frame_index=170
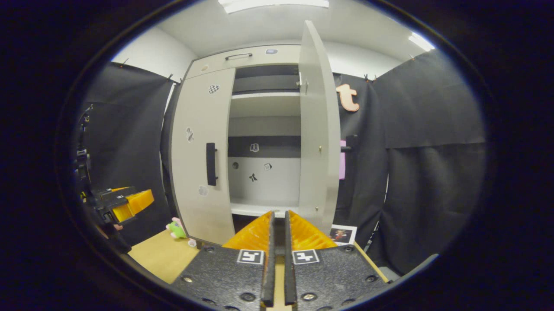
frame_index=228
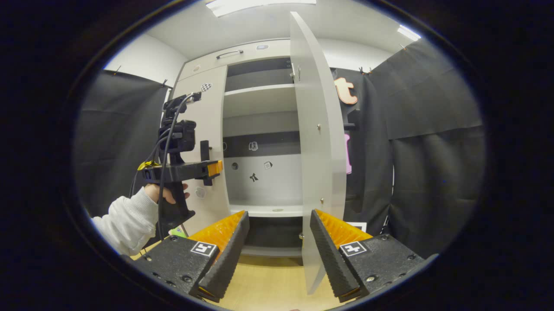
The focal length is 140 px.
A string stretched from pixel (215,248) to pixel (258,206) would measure 19.5 inches.
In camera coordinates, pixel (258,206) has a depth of 21.0 inches.
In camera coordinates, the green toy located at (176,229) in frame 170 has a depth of 20.8 inches.
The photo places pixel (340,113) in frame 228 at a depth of 4.5 inches.
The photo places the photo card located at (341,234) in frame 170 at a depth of 22.4 inches.
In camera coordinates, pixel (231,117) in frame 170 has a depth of 27.3 inches.
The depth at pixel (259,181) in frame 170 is 28.9 inches.
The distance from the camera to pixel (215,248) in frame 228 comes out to 2.5 inches.
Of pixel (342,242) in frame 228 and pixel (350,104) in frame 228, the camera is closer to pixel (342,242) in frame 228.
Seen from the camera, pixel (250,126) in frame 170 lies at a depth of 28.0 inches.
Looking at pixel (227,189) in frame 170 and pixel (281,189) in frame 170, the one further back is pixel (281,189) in frame 170.
